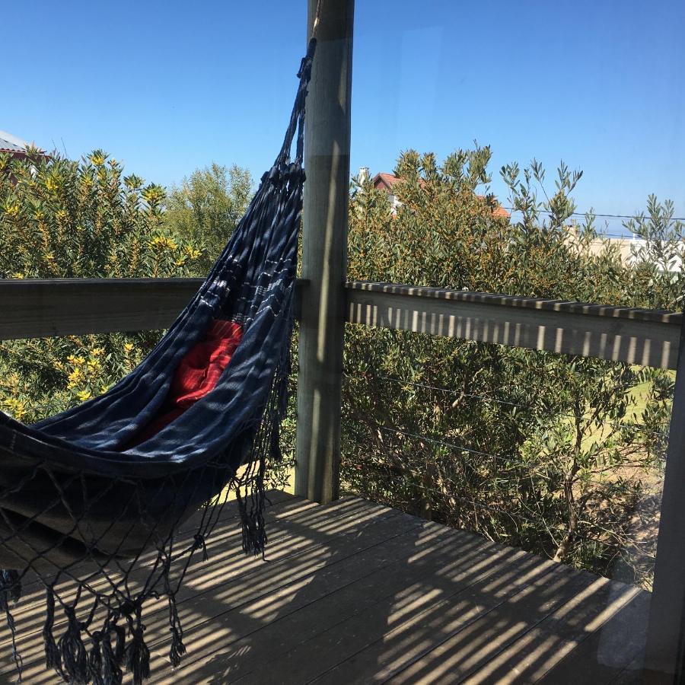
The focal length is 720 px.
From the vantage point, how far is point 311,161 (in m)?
2.23

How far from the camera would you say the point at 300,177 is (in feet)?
6.30

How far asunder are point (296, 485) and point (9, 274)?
1184 mm

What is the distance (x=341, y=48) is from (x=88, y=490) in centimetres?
155

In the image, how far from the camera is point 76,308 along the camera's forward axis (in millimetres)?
1688

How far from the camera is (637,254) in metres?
1.55

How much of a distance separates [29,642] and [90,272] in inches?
55.9

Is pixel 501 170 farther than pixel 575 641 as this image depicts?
Yes

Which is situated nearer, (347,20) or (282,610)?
(282,610)

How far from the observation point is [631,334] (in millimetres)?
1561

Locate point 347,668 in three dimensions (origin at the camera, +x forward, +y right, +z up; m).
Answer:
(1.48, 0.01, -0.67)

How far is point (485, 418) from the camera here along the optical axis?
2633 millimetres

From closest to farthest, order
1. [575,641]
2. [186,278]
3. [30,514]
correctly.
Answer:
[30,514], [575,641], [186,278]

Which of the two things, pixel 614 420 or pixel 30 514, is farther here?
pixel 614 420

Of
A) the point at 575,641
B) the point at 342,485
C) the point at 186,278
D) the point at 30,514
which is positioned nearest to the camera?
the point at 30,514

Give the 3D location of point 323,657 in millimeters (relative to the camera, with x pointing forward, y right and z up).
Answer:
(1514, -41, -658)

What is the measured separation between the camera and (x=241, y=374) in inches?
63.0

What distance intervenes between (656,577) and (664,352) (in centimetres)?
36

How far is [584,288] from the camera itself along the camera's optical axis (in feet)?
6.50

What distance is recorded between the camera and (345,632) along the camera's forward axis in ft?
5.29

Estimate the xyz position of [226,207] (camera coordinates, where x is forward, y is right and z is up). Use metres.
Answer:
(2.60, -0.42, 0.48)

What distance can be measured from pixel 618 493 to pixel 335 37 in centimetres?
149

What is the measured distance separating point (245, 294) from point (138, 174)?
0.86 m
